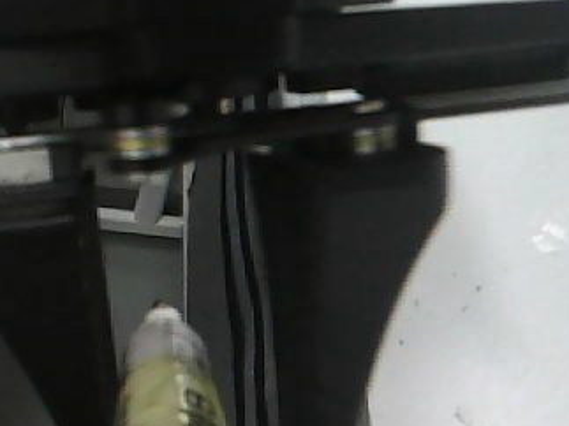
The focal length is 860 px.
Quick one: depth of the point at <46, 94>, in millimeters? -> approximately 121 millimeters
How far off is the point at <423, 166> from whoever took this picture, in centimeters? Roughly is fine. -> approximately 13 centimeters
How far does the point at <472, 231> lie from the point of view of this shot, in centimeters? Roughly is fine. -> approximately 29 centimeters
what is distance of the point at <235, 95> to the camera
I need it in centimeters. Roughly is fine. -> approximately 13 centimeters
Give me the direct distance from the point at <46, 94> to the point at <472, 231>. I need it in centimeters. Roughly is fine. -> approximately 20 centimeters
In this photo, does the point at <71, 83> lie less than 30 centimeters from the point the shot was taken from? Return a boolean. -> true
